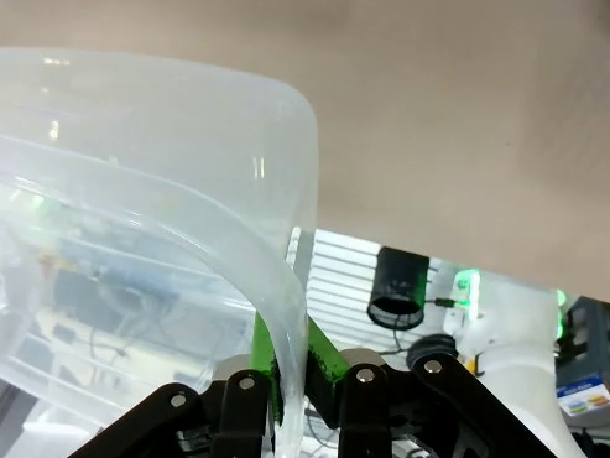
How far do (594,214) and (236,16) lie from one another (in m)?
0.35

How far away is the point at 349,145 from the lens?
368 millimetres

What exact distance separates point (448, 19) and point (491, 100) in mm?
71

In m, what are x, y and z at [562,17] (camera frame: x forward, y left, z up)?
(0.246, -0.177, 0.142)

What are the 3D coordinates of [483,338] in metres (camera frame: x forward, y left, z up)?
(0.532, -0.228, -0.139)

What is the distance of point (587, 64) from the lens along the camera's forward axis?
0.26m

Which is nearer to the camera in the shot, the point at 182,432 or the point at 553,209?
the point at 182,432

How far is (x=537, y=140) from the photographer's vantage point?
12.48 inches

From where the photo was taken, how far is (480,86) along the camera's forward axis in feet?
0.99

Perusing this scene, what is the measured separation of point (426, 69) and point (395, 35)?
0.03 m

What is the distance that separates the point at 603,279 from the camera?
0.40 metres

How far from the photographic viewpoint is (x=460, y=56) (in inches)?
11.38

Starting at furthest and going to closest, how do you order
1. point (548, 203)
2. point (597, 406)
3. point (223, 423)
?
point (597, 406)
point (548, 203)
point (223, 423)

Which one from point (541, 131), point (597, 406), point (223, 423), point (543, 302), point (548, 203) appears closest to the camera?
point (223, 423)

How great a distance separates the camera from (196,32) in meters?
0.33

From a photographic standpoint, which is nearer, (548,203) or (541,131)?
(541,131)

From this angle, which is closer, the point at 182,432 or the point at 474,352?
the point at 182,432

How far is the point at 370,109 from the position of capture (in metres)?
0.34

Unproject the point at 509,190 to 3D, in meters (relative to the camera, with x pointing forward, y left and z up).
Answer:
(0.357, -0.175, 0.033)

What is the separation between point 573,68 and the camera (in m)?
0.27

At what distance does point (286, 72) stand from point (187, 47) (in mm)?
85

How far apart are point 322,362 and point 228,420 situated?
3.4 cm

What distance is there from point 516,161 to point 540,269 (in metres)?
0.14
